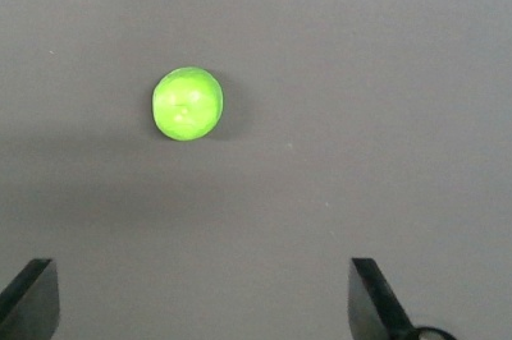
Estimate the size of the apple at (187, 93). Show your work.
True span ≈ 7.8 cm
Edges: (187, 67), (187, 141)
Span in the image = 141 − 67 = 74 px
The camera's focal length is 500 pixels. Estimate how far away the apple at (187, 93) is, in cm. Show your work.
Distance = focal length × true span ÷ span in the image = 500 × 7.8 ÷ 74 = 52.7 cm
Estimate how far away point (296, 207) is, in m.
0.594
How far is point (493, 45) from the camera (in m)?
0.552
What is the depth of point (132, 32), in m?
0.554
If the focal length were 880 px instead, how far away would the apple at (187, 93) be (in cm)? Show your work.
Distance = focal length × true span ÷ span in the image = 880 × 7.8 ÷ 74 = 92.8 cm
